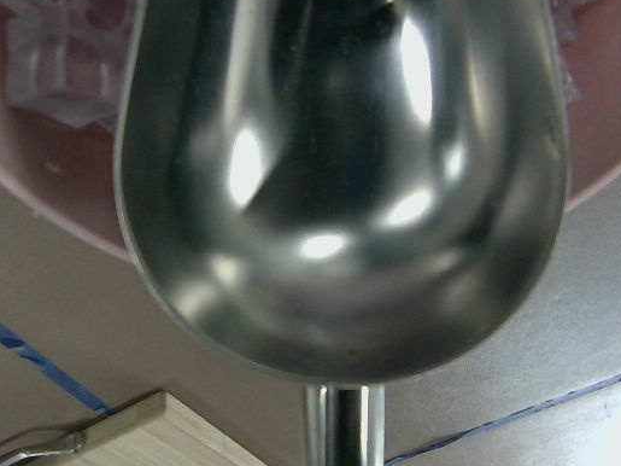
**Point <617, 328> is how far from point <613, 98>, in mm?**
278 millimeters.

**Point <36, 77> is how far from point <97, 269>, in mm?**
153 millimeters.

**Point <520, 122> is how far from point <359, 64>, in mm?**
38 millimeters.

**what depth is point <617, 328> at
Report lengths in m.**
0.389 meters.

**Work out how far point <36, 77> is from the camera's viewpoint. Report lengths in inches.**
5.3 inches.

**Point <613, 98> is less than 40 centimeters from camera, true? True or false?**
True.

